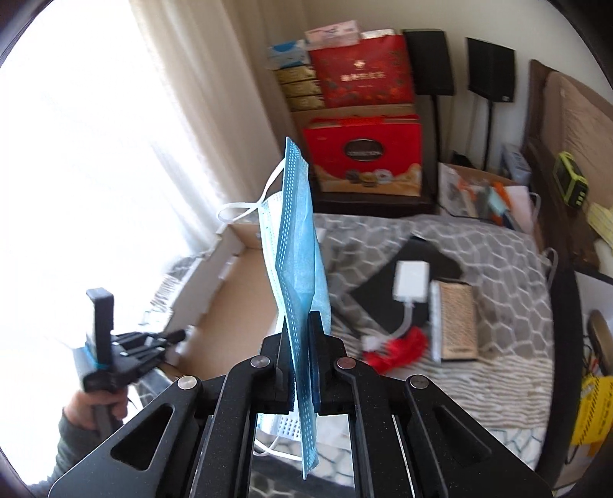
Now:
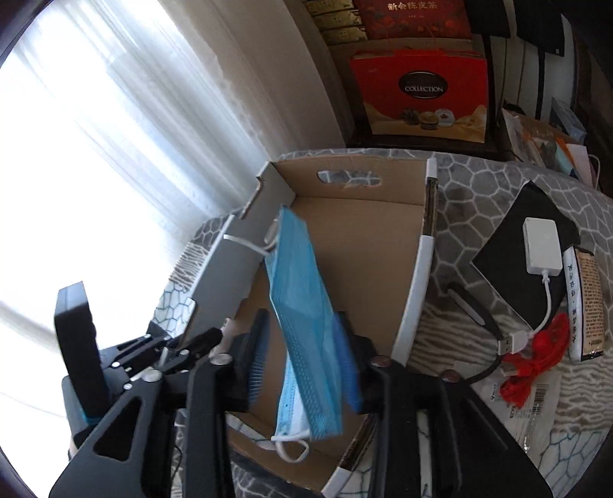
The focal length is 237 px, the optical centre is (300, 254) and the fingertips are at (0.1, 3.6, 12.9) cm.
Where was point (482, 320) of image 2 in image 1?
[350, 331]
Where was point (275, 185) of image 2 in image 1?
[230, 240]
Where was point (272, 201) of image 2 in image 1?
[227, 251]
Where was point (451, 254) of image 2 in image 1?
[336, 289]
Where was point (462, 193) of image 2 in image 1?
[356, 246]
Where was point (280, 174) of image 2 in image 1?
[234, 232]
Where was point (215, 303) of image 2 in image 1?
[185, 314]
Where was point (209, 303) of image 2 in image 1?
[182, 313]
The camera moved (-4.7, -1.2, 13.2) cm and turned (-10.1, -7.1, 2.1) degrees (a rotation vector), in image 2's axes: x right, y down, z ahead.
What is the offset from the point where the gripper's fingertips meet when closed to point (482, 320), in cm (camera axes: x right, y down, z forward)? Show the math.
Same point in image 1: (350, 331)
Lens distortion: too large to triangulate
Depth ≈ 14.1 cm
Right of the camera ≈ 14.4 cm
Down from the camera ≈ 5.2 cm
From the fingertips = (right, down, depth) − fingertips = (14.4, 5.2, 14.1) − (0.1, 3.6, 12.9) = (14.3, 1.6, 1.2) cm
Would closing now pinch that exact spot? no
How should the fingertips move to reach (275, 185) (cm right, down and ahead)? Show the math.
Same point in image 1: (230, 240)
Lens distortion: too large to triangulate
Depth ≈ 26.1 cm
Right of the camera ≈ -2.9 cm
Down from the camera ≈ -7.9 cm
From the fingertips = (right, down, depth) − fingertips = (-2.9, -7.9, 26.1) − (0.1, 3.6, 12.9) = (-3.0, -11.5, 13.2) cm
Would closing now pinch that exact spot? no
